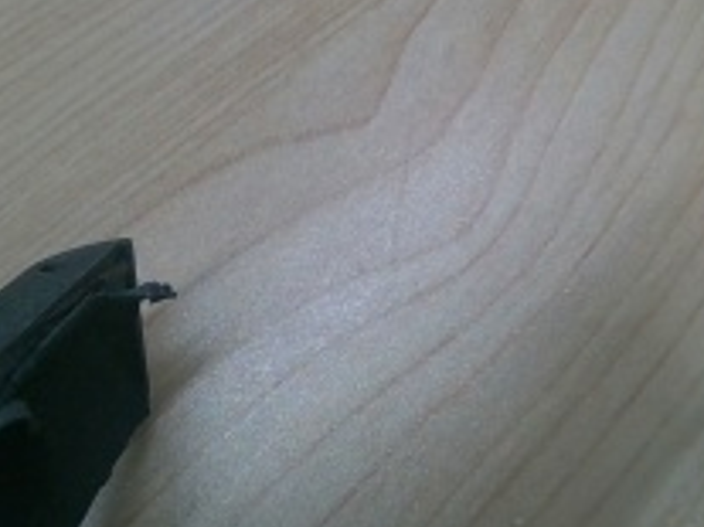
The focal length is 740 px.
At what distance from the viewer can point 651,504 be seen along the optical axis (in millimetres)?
103

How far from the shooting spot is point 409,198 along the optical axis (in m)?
0.117

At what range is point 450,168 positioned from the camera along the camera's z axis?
11.9cm

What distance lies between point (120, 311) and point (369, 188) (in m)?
0.047

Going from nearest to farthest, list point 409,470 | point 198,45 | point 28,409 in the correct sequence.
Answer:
point 28,409 → point 409,470 → point 198,45

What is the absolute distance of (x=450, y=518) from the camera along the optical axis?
0.101 meters

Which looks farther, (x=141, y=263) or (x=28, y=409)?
(x=141, y=263)

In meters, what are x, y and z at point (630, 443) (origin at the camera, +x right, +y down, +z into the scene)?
(0.040, 0.026, 0.105)

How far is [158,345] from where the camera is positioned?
0.351 ft

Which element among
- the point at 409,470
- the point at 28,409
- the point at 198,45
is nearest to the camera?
the point at 28,409

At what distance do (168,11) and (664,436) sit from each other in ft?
0.345

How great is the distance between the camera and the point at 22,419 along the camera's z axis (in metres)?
0.064

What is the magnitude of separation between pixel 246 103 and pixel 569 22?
0.060 meters

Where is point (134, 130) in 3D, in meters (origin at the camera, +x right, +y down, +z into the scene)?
(-0.034, -0.021, 0.118)

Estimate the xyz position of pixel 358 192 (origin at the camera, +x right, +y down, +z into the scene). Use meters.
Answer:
(0.001, -0.011, 0.117)

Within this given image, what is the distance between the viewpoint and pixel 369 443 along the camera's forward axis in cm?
10.4

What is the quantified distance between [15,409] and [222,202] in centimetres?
5.6

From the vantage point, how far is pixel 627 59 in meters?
0.129

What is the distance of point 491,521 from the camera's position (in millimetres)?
101

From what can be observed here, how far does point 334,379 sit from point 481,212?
35 mm

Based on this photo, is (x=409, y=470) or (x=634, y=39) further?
(x=634, y=39)

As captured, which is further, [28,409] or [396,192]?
[396,192]

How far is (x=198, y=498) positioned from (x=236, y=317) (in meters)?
0.025
